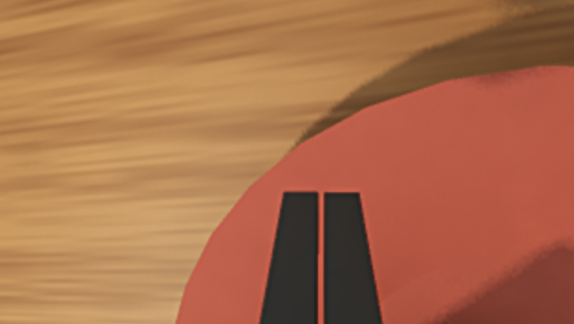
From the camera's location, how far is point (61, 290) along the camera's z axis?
0.229 m

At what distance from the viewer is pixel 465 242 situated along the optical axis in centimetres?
15.9

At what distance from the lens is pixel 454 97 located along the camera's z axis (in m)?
0.137

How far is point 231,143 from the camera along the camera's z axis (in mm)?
183

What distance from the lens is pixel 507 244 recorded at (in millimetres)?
156
